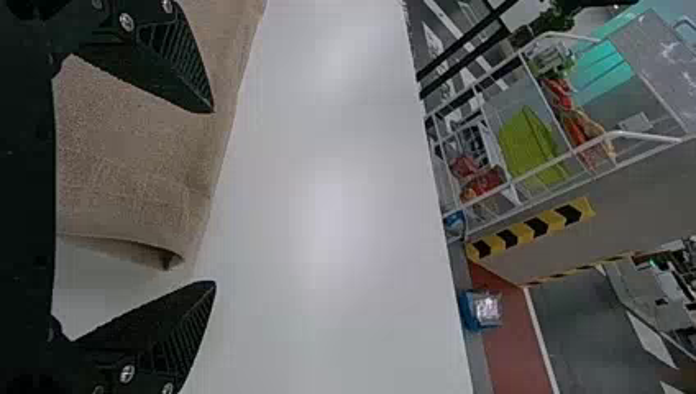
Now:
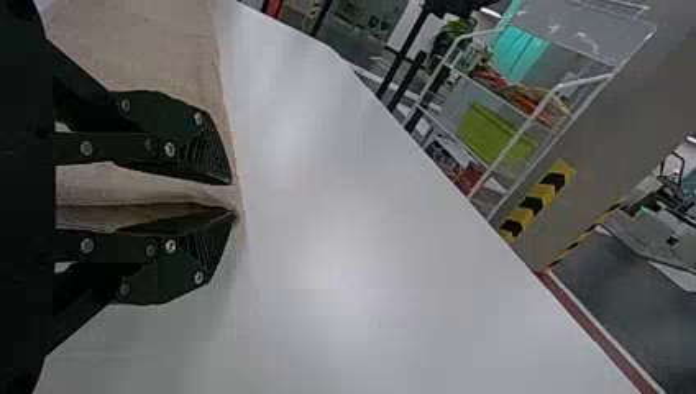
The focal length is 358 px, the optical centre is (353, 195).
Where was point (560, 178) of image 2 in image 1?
[576, 214]
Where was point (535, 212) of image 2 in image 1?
[536, 235]
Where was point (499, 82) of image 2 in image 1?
[563, 100]
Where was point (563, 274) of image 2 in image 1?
[537, 295]
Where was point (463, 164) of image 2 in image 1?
[491, 163]
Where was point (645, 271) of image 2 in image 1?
[618, 318]
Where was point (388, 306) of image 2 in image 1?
[297, 353]
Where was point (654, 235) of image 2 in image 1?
[646, 291]
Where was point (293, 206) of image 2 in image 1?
[257, 228]
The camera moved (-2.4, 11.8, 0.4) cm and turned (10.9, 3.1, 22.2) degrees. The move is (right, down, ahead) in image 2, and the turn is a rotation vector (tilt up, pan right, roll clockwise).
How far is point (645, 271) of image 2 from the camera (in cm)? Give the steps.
In image 1: (618, 318)
Lens distortion: small
Corrected for the turn = (618, 318) rotated by (-10.9, -3.1, -22.2) degrees = (643, 279)
Disparity in y = 279 - 271 = 8 px, too small to triangulate
Estimated depth ≈ 461.9 cm
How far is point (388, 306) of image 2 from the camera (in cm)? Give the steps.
In image 1: (297, 353)
Lens distortion: small
Corrected for the turn = (297, 353) rotated by (-10.9, -3.1, -22.2) degrees = (356, 458)
Disparity in y = 458 - 306 = 152 px
Pixels from centre = 458 - 195 = 263 px
Depth = (focal length * move down - pixels from centre * move ahead) / disparity = (358 * 11.8 - 263 * 0.4) / 152 = (4224.4 - 105.2) / 152 = 4119.2 / 152 = 27.1 cm
